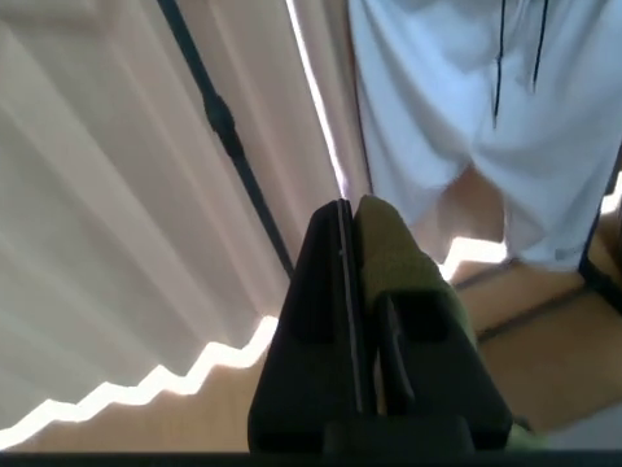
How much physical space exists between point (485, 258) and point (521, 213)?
1.650 ft

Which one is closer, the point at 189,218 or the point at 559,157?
the point at 559,157

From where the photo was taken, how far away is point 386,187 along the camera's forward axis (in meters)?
1.004

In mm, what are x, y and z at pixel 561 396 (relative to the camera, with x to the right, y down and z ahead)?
(606, 395, 1015)

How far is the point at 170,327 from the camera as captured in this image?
1.245m

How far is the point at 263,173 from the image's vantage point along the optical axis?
3.245 feet

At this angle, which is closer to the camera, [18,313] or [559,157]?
[559,157]

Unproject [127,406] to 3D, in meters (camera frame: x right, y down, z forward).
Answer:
(-0.591, 0.556, 1.375)

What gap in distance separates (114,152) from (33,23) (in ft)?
0.743

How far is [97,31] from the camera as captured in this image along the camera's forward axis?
68.6 cm

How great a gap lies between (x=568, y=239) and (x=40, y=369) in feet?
4.490

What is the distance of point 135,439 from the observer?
129.5 cm

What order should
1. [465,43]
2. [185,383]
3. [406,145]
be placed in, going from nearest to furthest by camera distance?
[465,43], [406,145], [185,383]

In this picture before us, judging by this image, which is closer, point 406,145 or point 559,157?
point 559,157

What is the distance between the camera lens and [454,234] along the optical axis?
4.289 ft

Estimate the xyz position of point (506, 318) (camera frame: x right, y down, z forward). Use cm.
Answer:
(53.7, 23.5, 116.6)

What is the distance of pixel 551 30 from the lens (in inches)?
23.31

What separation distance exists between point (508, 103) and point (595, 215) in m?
0.340

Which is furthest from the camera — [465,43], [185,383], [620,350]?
[185,383]

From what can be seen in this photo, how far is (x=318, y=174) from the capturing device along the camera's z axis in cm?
97.3

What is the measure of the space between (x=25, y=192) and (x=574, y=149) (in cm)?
98.8

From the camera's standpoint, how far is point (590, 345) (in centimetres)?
107.1

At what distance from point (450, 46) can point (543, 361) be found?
823mm
